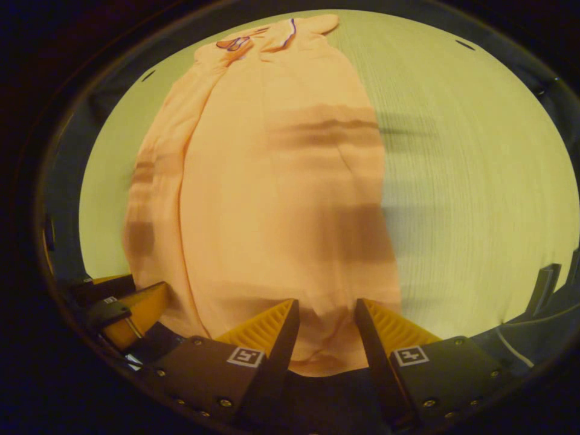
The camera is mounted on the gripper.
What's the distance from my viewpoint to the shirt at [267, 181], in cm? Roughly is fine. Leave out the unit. 14
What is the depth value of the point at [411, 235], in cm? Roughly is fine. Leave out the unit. 12
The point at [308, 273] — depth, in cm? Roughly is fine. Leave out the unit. 13
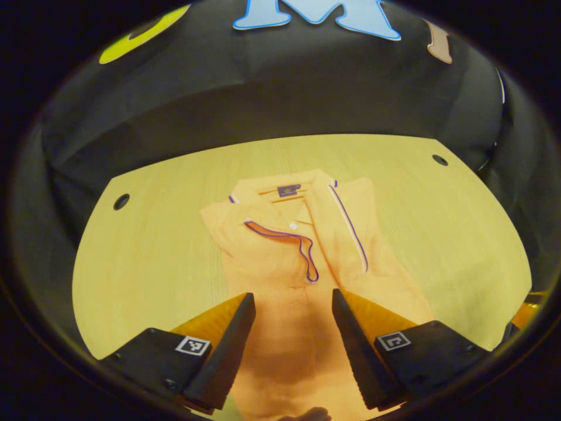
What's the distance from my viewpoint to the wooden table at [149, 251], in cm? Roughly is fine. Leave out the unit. 26
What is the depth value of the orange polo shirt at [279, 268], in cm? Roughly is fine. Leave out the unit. 23
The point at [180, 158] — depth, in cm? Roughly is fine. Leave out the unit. 46
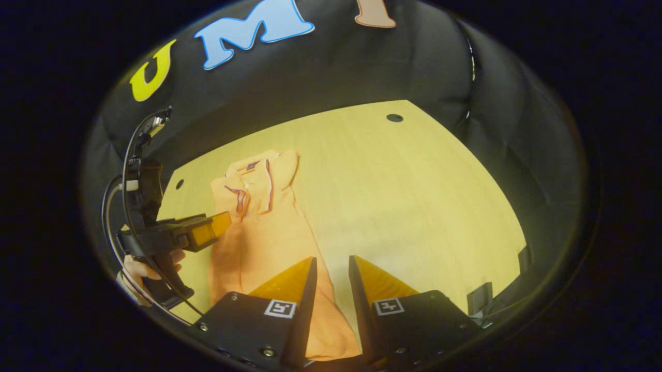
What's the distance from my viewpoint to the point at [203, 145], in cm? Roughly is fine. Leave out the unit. 54
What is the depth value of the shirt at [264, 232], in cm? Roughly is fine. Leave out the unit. 30
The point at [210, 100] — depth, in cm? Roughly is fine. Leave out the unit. 38
